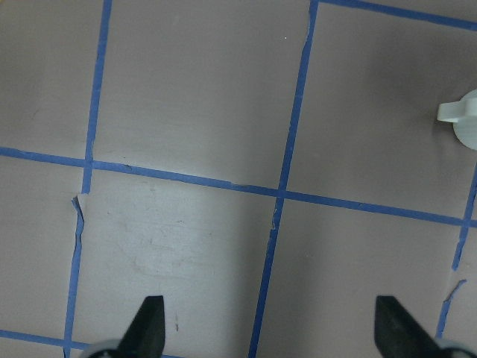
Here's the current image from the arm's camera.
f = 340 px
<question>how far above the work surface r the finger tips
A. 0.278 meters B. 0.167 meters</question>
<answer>A</answer>
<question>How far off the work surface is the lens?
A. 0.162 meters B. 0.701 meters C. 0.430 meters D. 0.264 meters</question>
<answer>C</answer>
